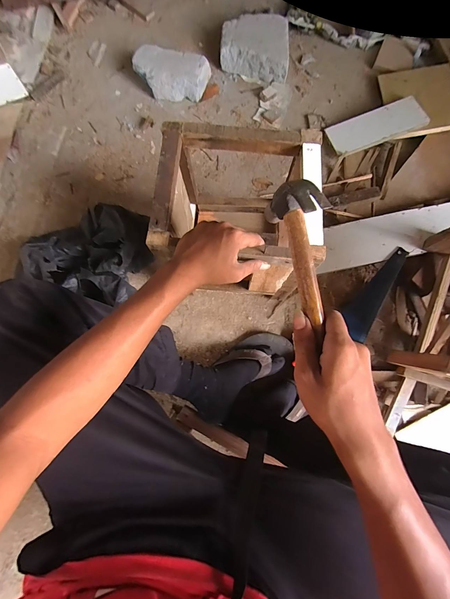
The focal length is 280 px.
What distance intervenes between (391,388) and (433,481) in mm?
298

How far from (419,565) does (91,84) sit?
1241mm

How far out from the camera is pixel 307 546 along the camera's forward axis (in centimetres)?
34.2

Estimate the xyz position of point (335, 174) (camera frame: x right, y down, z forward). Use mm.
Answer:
(312, -355, 799)

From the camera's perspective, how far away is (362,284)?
732 millimetres

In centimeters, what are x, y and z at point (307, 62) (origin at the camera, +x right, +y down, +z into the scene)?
(26.0, -75.0, 89.3)

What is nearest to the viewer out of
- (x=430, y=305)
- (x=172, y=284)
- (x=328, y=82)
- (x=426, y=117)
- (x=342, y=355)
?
(x=342, y=355)

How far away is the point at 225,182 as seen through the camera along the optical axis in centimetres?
80.9

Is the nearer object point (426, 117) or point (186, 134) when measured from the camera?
point (186, 134)

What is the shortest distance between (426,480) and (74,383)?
504 millimetres

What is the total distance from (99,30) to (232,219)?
0.846 m

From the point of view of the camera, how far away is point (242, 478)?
364 mm

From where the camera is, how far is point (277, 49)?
2.657 feet

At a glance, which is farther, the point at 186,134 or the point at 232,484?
the point at 186,134

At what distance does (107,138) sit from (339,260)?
2.477 ft

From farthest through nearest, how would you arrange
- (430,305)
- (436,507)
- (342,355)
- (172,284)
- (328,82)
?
1. (328,82)
2. (430,305)
3. (436,507)
4. (172,284)
5. (342,355)

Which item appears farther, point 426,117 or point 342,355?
point 426,117

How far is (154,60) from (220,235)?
766 mm

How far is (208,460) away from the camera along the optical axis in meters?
0.377

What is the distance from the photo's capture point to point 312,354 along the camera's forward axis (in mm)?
276

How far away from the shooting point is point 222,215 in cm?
67.9

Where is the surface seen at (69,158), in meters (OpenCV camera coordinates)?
(-0.452, -0.409, 0.821)

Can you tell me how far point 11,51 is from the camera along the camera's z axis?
2.914 ft
